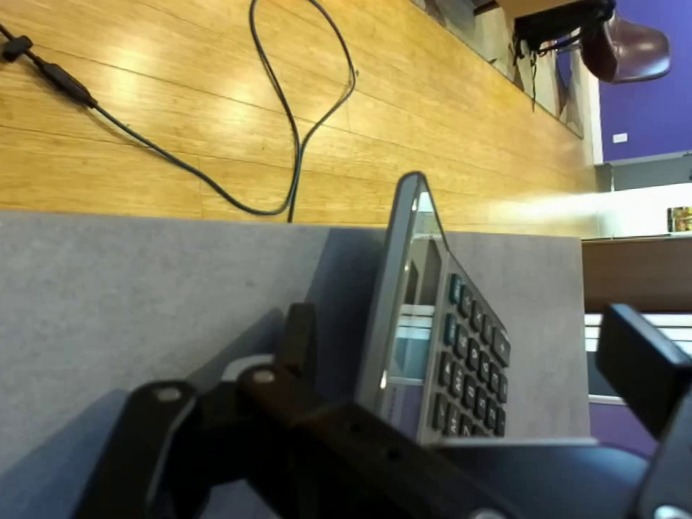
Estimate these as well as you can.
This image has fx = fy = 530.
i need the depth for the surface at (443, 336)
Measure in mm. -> Around 202 mm
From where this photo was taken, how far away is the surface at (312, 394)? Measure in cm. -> Around 10.9 cm
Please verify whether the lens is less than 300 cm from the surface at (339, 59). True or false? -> True
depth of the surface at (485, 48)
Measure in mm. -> Around 2207 mm
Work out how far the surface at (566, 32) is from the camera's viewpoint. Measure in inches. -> Around 99.5 in
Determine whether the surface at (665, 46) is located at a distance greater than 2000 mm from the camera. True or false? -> True
